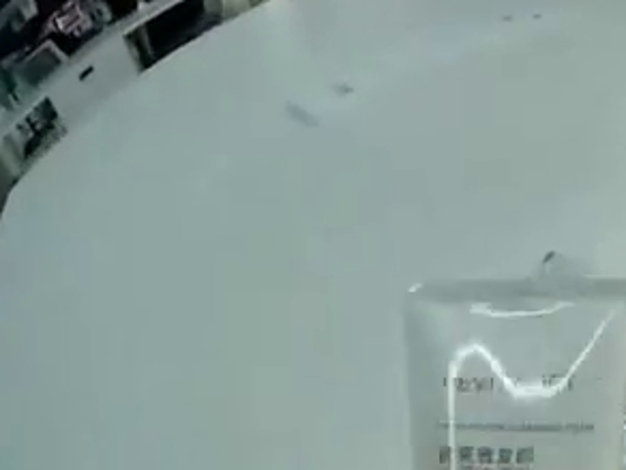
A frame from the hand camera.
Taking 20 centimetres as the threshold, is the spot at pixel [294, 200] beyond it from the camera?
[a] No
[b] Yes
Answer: [b]
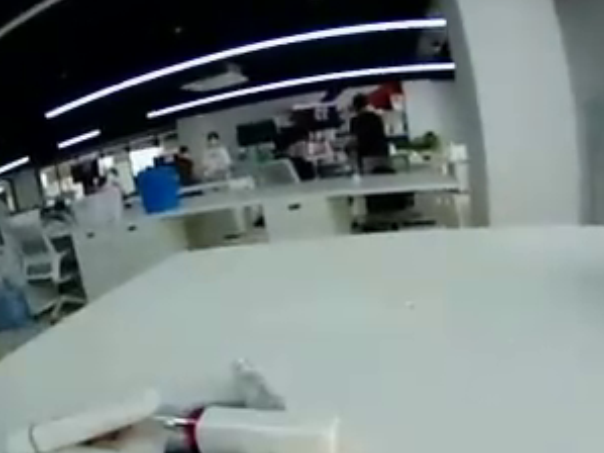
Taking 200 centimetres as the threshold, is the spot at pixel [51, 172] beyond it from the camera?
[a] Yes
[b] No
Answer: [a]
